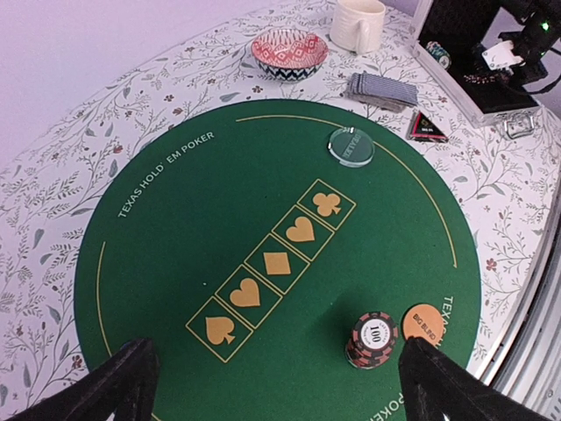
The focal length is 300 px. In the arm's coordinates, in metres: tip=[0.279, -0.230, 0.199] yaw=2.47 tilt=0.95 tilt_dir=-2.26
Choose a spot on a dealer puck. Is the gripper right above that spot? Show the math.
Dealer puck: pixel (351, 146)
Spot straight below the gripper: (277, 358)
Gap right in the image: about 0.097 m
Gap up in the image: about 0.247 m
Image right, in the arm's axes = (cos(yaw), sin(yaw)) = (cos(2.47), sin(2.47)) = (-0.783, 0.622)
Image up, in the arm's axes = (-sin(yaw), cos(yaw)) = (-0.622, -0.783)
Move = gap right * image right + gap up * image up = 0.097 * (-0.783, 0.622) + 0.247 * (-0.622, -0.783) = (-0.230, -0.133) m
New position = tip + move = (0.279, -0.230) + (-0.230, -0.133) = (0.049, -0.363) m
Distance to move = sqrt((-0.230)^2 + (-0.133)^2) = 0.266 m
Lined up (within 0.02 m)? 0.266 >= 0.02, so no
